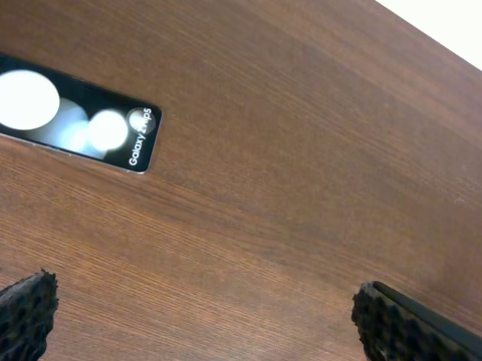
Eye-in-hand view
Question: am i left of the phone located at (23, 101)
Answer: Nope

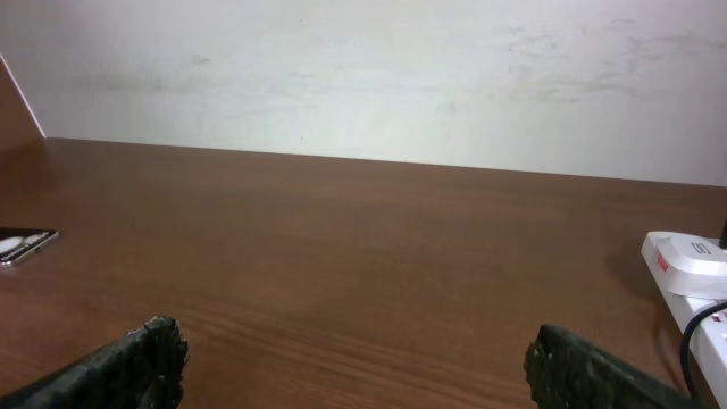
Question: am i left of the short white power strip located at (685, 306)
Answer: Yep

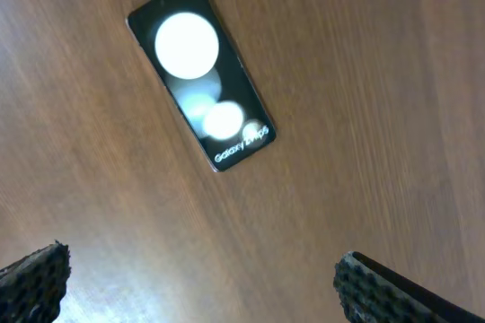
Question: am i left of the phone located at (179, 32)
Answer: Nope

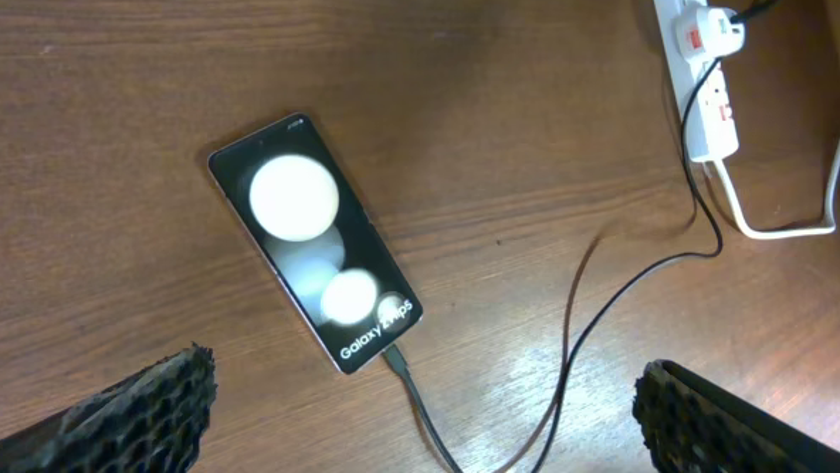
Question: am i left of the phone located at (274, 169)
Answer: Nope

